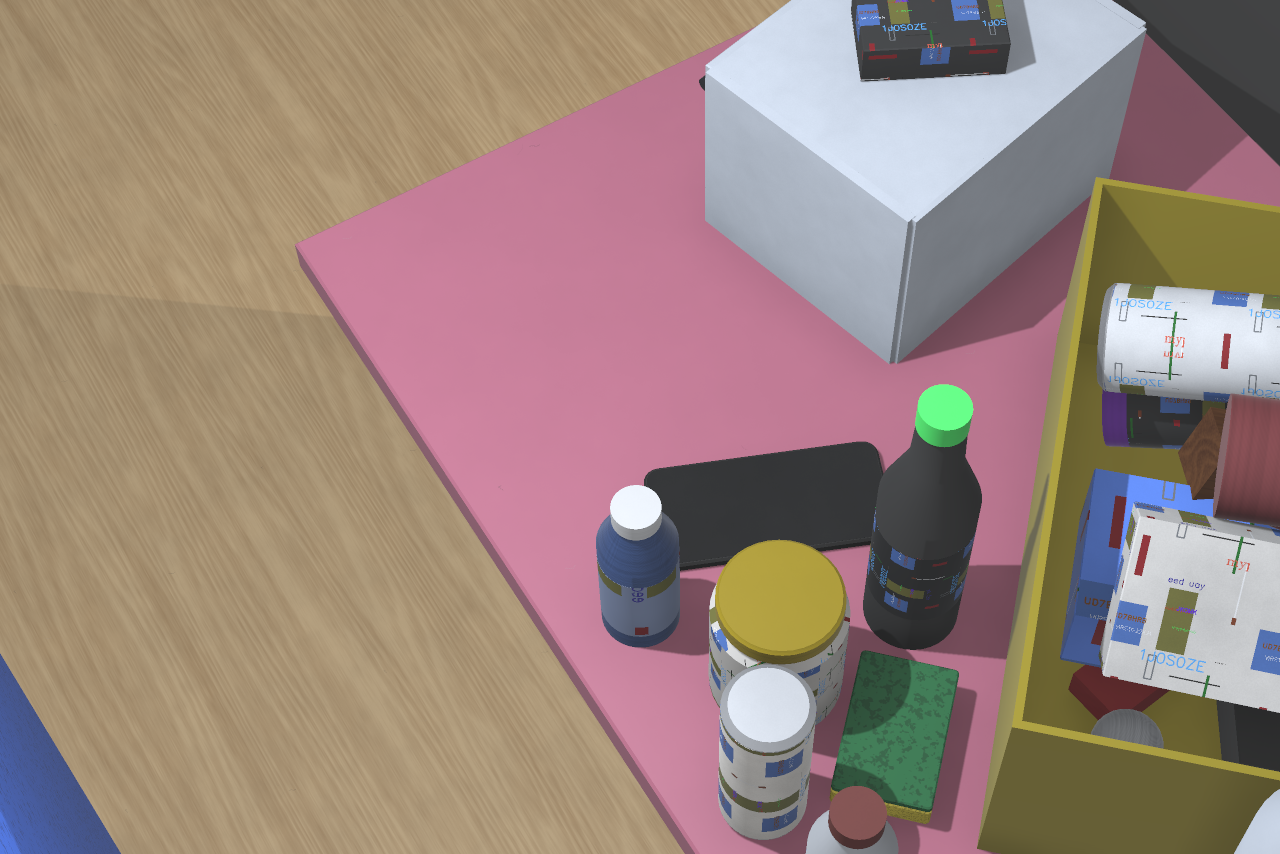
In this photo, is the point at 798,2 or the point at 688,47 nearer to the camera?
the point at 798,2

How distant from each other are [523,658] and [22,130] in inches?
37.47

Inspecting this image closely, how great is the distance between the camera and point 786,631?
1.230 metres

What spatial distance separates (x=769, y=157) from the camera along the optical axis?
1.409 m

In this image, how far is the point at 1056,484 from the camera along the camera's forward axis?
1210mm

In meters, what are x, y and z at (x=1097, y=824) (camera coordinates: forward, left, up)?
(1.206, -0.257, -0.223)

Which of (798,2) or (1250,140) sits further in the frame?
(1250,140)

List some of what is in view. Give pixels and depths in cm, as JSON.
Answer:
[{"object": "bottle", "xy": [924, 527], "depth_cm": 122.4}, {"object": "phone", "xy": [771, 501], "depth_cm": 139.6}]

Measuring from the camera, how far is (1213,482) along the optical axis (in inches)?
49.82

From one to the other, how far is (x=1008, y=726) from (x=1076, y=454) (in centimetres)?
30.2

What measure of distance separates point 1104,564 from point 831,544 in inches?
7.61

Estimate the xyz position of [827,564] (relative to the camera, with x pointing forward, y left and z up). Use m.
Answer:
(1.253, -0.109, -0.080)

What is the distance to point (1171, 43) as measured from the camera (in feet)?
5.646

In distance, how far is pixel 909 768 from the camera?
1275mm

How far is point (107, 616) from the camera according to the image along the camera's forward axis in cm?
223.3

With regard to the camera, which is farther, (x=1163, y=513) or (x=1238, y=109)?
(x=1238, y=109)

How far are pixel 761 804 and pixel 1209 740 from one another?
28.7cm

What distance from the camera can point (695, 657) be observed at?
1.345 meters
